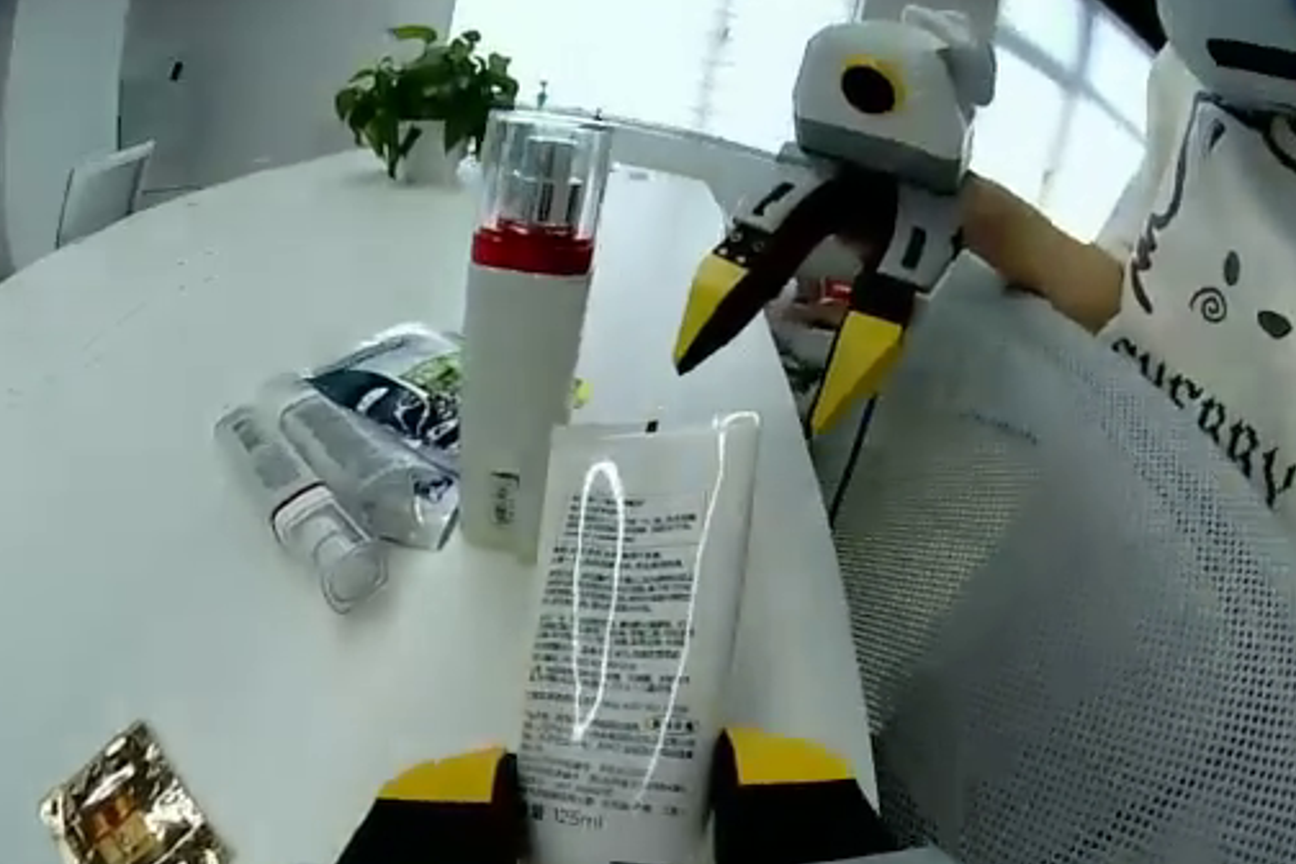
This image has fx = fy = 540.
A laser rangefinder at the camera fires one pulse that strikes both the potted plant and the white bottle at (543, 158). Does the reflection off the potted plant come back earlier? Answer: no
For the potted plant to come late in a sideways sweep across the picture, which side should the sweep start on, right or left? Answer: right
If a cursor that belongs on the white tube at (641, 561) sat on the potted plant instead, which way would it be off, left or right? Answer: left
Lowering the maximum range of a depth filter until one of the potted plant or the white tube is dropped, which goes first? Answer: the potted plant
